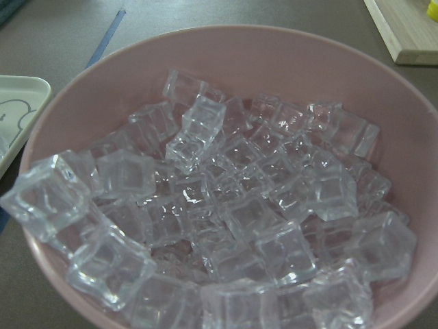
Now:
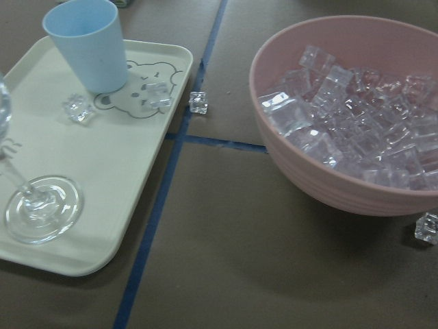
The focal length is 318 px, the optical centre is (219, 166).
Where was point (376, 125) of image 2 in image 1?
[265, 179]
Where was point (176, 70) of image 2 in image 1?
[29, 110]
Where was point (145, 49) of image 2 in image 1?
out of view
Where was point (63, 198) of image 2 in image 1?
out of view
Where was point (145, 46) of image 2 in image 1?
out of view
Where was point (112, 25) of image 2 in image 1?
out of view
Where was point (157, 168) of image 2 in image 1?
out of view
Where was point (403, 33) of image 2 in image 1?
[295, 45]
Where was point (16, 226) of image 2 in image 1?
out of view
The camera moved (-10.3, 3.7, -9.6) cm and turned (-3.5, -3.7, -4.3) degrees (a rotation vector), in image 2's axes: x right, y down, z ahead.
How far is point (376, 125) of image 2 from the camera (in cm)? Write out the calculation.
Same point in image 1: (265, 179)
Lens distortion: small
With the camera's turn undone = (265, 179) rotated by (3.5, 3.7, 4.3) degrees = (286, 164)
Disparity in x = 286 - 376 = -90 px
Pixels from centre = 286 - 219 = 67 px
Depth = (focal length * move right - pixels from centre * move ahead) / disparity = (318 * (-10.3) - 67 * (-9.6)) / (-90) = (-3275.4 - (-643.2)) / (-90) = -2632.2 / (-90) = 29.2 cm
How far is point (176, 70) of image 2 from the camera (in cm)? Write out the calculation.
Same point in image 1: (29, 110)
Lens distortion: small
With the camera's turn undone = (29, 110) rotated by (3.5, 3.7, 4.3) degrees = (59, 79)
Disparity in x = 59 - 176 = -117 px
Pixels from centre = 59 - 219 = -160 px
Depth = (focal length * move right - pixels from centre * move ahead) / disparity = (318 * (-10.3) - (-160) * (-9.6)) / (-117) = (-3275.4 - 1536) / (-117) = -4811.4 / (-117) = 41.1 cm
